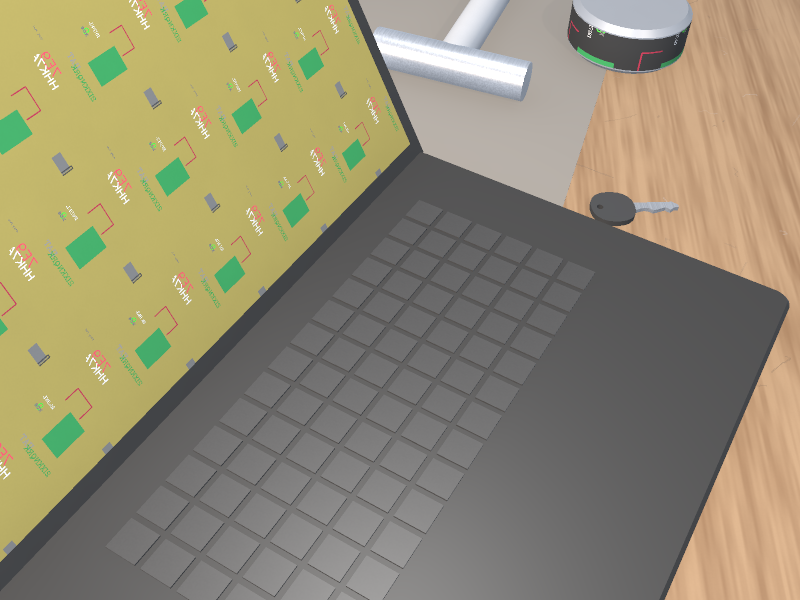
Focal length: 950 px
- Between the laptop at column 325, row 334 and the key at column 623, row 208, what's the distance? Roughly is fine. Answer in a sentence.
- Going straight from the laptop at column 325, row 334 to the key at column 623, row 208 covers 21 centimeters.
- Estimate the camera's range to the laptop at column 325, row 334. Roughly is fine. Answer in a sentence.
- The camera sees the laptop at column 325, row 334 at a depth of 48 centimeters.
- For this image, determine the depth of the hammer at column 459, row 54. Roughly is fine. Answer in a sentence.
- Judging by eye, the hammer at column 459, row 54 is 64 centimeters from the camera.
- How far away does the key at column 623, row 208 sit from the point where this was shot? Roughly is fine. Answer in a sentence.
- The key at column 623, row 208 appears at a camera distance of 57 centimeters.
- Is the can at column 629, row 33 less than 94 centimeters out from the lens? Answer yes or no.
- Yes
